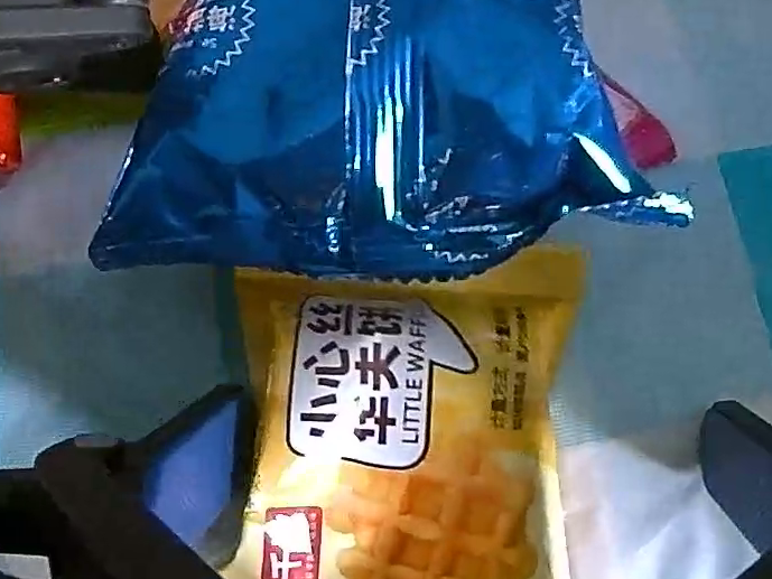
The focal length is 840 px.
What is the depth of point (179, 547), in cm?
6.8
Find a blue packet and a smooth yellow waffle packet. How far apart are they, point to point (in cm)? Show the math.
Blue packet: pixel (381, 86), depth ≈ 11.9 cm
Smooth yellow waffle packet: pixel (406, 481), depth ≈ 13.3 cm
Gap in the image plane ≈ 6.3 cm
Depth gap = 13.3 - 11.9 = 1.4 cm
Distance = √(gap in the image plane² + depth gap²) = √(6.3² + 1.4²) = 6.5 cm
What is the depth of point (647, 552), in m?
0.15
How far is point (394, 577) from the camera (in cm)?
12.9
